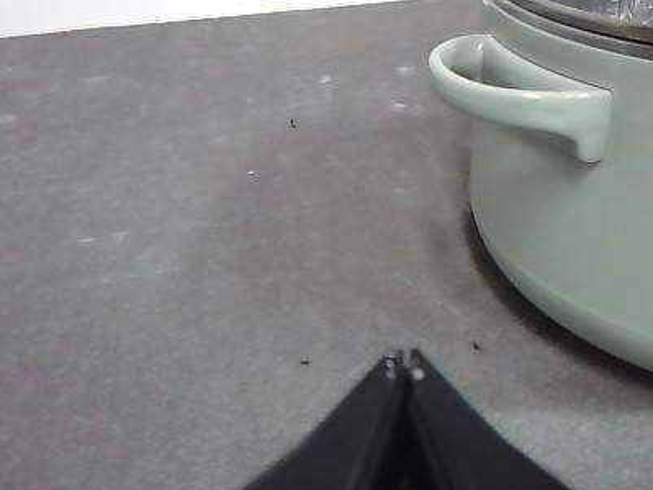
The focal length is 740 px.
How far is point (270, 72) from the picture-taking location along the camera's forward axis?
1.984ft

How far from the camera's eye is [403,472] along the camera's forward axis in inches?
4.62

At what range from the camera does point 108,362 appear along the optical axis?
1.075ft

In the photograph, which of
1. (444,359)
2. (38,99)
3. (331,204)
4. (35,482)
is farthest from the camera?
(38,99)

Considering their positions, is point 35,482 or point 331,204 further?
point 331,204

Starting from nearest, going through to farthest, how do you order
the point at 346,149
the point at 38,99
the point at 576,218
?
the point at 576,218
the point at 346,149
the point at 38,99

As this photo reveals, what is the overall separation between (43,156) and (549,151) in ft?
1.199

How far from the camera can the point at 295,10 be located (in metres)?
0.745

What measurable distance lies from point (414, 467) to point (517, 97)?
15.4 centimetres

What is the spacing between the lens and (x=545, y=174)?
25.7 cm

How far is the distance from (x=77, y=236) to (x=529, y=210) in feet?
0.830

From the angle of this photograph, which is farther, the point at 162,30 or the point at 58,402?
the point at 162,30

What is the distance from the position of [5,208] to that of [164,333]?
0.167 metres

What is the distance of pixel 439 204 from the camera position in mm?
408

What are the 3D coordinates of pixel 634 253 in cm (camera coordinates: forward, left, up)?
(24.0, -10.3, -0.3)

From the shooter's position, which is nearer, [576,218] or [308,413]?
[576,218]

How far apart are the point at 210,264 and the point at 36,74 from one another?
350 millimetres

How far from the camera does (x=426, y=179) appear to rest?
0.433m

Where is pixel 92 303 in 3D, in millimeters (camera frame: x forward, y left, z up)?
(364, 109, -27)

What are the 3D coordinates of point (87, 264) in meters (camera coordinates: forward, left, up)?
(0.392, 0.120, -0.010)

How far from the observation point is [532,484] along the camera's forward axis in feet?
0.275

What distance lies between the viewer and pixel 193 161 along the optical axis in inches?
18.88

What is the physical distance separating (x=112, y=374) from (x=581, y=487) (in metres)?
0.192
